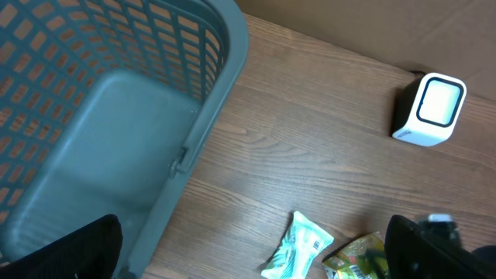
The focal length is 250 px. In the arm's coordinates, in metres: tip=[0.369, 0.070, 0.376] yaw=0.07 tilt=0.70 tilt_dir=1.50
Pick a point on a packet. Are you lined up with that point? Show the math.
Packet: pixel (307, 239)
Where the gripper would land if it went straight down: (225, 207)
Offset right in the image: about 0.144 m
Offset up in the image: about -0.054 m
Image right, in the arm's axes = (cos(yaw), sin(yaw)) = (cos(0.07), sin(0.07)) = (0.998, 0.070)
Image up, in the arm's axes = (-sin(yaw), cos(yaw)) = (-0.070, 0.998)
Move = offset right * image right + offset up * image up = 0.144 * (0.998, 0.070) + (-0.054) * (-0.070, 0.998) = (0.147, -0.044) m
Target = tip + move = (0.369, 0.070) + (0.147, -0.044) = (0.516, 0.026) m
Distance to move = sqrt(0.147^2 + (-0.044)^2) = 0.153 m
Lined up (within 0.02 m)? 0.153 >= 0.02, so no
